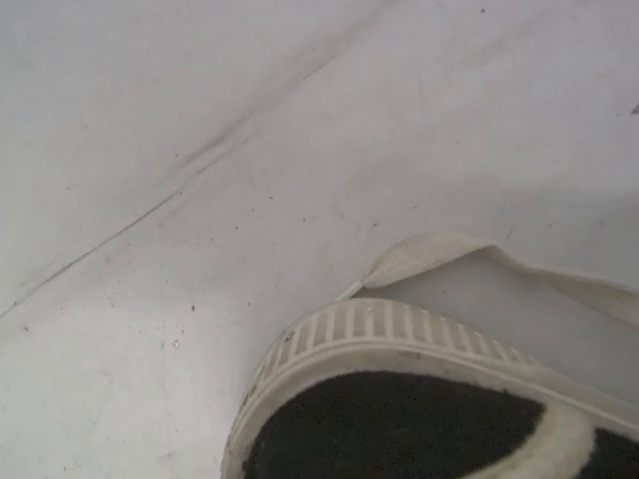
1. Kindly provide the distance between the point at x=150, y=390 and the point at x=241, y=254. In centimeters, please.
5.0
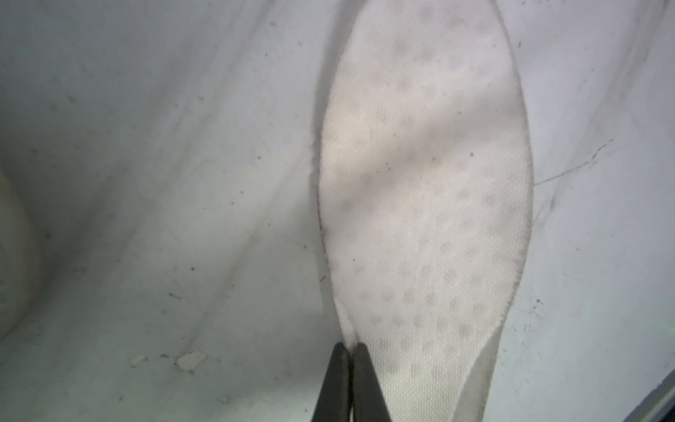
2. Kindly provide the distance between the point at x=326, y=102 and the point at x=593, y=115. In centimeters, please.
11.2
